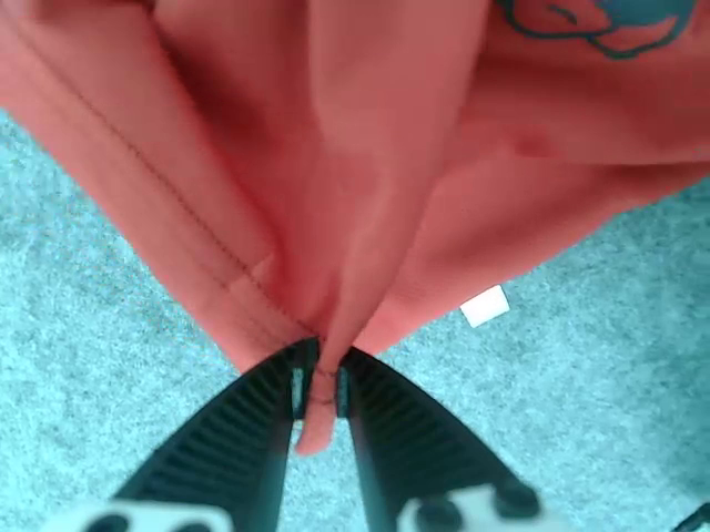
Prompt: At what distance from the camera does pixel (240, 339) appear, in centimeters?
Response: 15.2 centimeters

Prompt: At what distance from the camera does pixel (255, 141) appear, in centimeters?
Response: 14.5 centimeters

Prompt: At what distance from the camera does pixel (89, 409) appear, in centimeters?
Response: 19.0 centimeters

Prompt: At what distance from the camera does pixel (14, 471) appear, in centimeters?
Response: 20.2 centimeters

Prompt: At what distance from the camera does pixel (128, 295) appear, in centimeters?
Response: 17.2 centimeters

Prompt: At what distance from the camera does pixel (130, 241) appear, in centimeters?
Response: 15.3 centimeters

